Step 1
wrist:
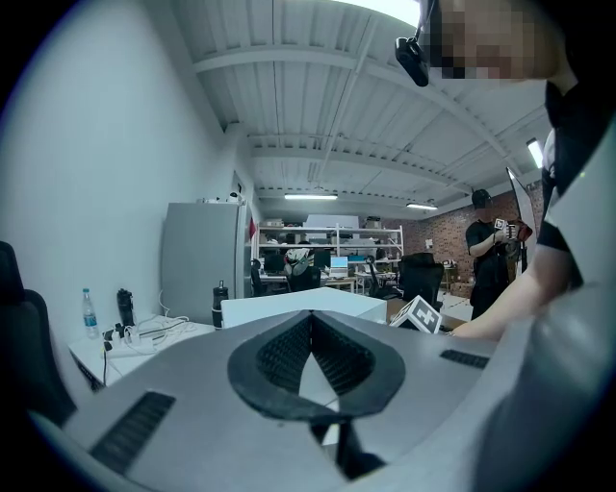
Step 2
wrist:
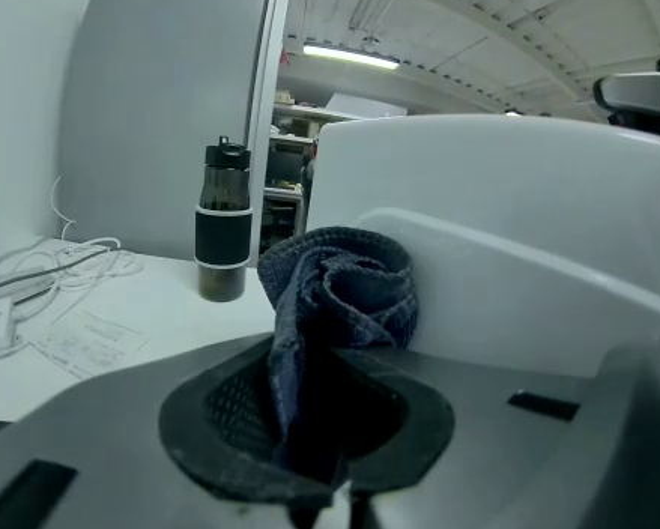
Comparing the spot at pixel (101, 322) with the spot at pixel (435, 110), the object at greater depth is the spot at pixel (435, 110).
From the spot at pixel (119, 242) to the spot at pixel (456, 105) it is 479cm.
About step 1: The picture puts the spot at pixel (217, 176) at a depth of 141cm.
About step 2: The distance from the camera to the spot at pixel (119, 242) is 40cm.
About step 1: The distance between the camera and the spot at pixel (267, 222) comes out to 339cm.
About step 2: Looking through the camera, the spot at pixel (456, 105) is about 322cm away.
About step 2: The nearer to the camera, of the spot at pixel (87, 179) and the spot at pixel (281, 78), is the spot at pixel (87, 179).
